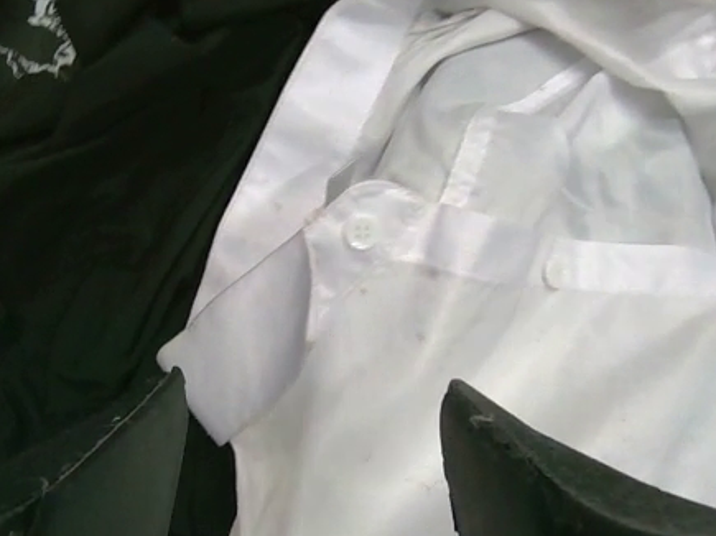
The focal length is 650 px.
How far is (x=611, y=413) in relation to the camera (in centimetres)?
21.9

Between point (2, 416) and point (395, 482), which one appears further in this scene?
point (2, 416)

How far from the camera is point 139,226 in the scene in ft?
0.918

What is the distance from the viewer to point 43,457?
0.298ft

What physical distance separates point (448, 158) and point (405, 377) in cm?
7.3

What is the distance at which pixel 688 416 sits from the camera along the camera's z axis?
0.224 metres

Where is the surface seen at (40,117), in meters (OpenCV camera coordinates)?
(-0.125, -0.059, 0.250)

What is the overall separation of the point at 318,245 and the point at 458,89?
0.082 meters

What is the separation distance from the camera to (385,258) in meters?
0.213

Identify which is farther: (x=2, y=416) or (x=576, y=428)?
(x=2, y=416)

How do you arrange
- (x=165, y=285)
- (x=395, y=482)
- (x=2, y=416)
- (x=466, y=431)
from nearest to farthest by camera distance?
(x=466, y=431), (x=395, y=482), (x=165, y=285), (x=2, y=416)

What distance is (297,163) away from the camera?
0.836 ft

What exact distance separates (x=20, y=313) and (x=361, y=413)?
17.7 centimetres

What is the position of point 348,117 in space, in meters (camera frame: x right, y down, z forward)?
(-0.004, -0.056, 0.247)

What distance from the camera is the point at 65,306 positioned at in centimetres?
28.7

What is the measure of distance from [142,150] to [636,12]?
7.95 inches

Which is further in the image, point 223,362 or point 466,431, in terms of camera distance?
point 223,362

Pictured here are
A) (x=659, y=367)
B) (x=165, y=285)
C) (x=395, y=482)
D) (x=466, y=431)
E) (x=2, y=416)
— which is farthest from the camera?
(x=2, y=416)

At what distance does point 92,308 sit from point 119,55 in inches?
4.22

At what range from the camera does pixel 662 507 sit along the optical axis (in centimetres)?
7.7

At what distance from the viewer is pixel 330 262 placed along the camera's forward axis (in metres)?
0.209

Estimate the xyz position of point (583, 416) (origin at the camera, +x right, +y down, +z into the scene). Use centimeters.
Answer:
(7.5, 5.0, 21.7)

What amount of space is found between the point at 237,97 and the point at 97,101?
0.178 feet
